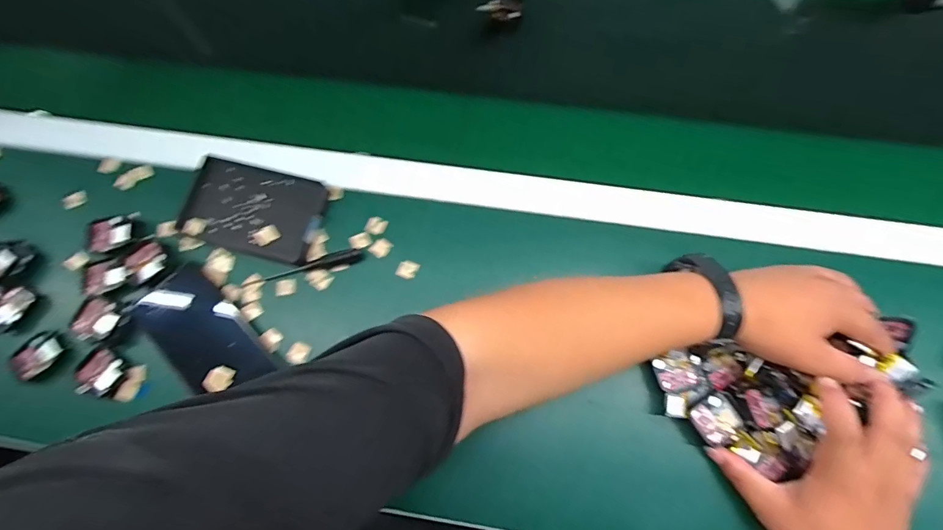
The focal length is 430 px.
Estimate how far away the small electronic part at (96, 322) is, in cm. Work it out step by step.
Edges: (71, 320), (124, 319)
Real span across the view ≈ 5.2 cm
Apparent span = √((124 − 71)² + (320 − 319)²) = 53 px
Distance = focal length × real span / apparent span = 430 × 5.2 / 53 = 42.2 cm
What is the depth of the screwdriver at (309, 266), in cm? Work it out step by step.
Edges: (241, 284), (364, 257)
Real span across the view ≈ 12.7 cm
Apparent span = √((364 − 241)² + (284 − 257)²) = 126 px
Distance = focal length × real span / apparent span = 430 × 12.7 / 126 = 43.3 cm
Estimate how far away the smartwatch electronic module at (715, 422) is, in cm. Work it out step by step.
Edges: (700, 400), (732, 442)
Real span across the view ≈ 4.6 cm
Apparent span = √((732 − 700)² + (442 − 400)²) = 53 px
Distance = focal length × real span / apparent span = 430 × 4.6 / 53 = 37.3 cm
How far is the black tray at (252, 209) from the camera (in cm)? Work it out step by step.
Edges: (187, 196), (318, 227)
Real span across the view ≈ 13.9 cm
Apparent span = √((318 − 187)² + (227 − 196)²) = 135 px
Distance = focal length × real span / apparent span = 430 × 13.9 / 135 = 44.3 cm
